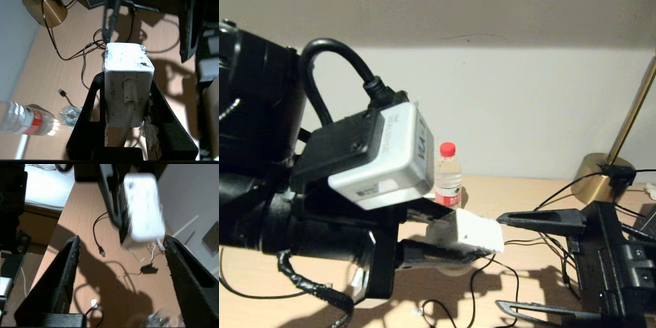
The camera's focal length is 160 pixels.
Measured from the camera, the closer of the spot at (x=156, y=283) and the grey wall socket near (x=217, y=237) is the spot at (x=156, y=283).
Comparing how far the spot at (x=2, y=193) and the black clip near (x=149, y=269) are from the camera, the nearer is the spot at (x=2, y=193).
From where the picture was taken, the adapter near (x=145, y=208) is about 4.9 in away.
Of the spot at (x=143, y=204) and the spot at (x=44, y=172), the one with the larger depth is the spot at (x=44, y=172).
